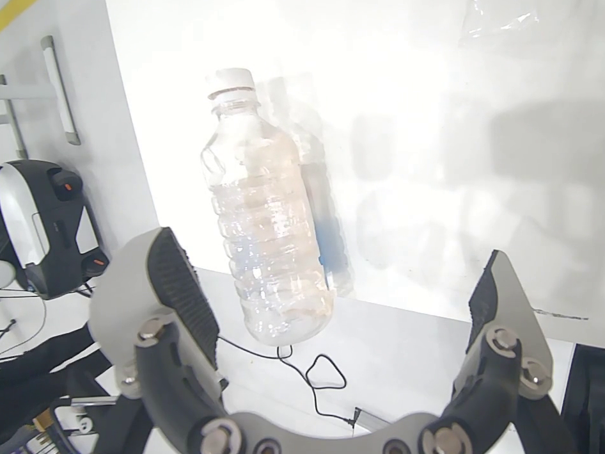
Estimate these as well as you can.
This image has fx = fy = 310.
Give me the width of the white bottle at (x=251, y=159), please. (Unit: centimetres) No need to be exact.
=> roughly 6 centimetres
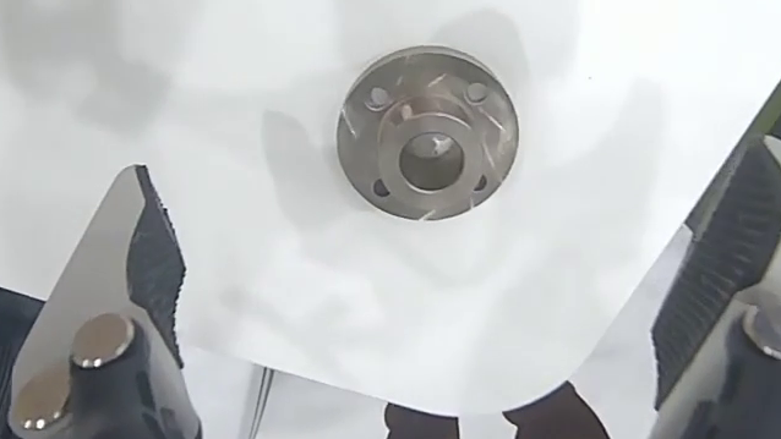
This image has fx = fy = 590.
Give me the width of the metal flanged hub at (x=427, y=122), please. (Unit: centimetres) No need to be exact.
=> roughly 5 centimetres
